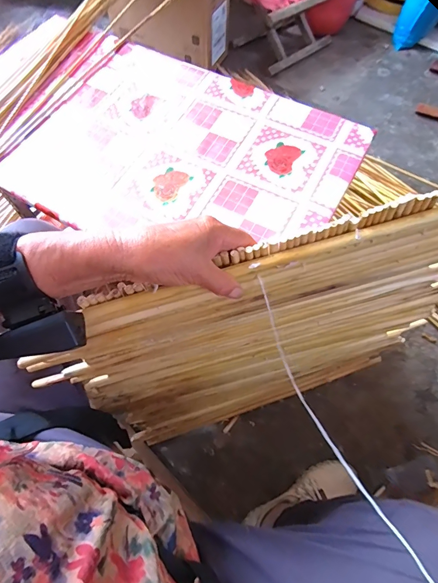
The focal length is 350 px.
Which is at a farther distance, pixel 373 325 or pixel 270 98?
pixel 270 98

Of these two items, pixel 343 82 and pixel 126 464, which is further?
pixel 343 82

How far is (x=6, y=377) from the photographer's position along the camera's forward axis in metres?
0.385

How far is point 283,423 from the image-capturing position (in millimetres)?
707

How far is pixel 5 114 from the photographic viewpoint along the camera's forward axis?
2.120 ft

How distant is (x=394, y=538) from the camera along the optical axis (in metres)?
0.315

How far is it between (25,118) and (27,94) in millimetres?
50

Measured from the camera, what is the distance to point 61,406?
16.36 inches

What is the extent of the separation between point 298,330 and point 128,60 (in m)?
0.667

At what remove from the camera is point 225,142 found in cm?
62.8

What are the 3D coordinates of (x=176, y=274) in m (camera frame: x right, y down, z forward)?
(-0.034, -0.014, 0.270)

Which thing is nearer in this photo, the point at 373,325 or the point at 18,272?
the point at 18,272

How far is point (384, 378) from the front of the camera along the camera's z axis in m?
0.761

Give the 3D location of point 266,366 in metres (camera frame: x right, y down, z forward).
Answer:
(0.075, 0.120, 0.564)

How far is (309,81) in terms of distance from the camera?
3.550 ft

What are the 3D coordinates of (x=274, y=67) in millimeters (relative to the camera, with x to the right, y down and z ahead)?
(177, -720, 1101)

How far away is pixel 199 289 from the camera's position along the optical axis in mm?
314

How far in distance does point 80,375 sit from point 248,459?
1.358 feet

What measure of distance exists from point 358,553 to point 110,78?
2.761 feet

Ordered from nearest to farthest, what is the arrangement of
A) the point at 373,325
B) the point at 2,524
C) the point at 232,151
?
the point at 2,524
the point at 373,325
the point at 232,151

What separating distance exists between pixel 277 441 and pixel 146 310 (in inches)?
19.43

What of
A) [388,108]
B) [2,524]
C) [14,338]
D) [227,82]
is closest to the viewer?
[2,524]

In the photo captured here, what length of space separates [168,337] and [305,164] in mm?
409
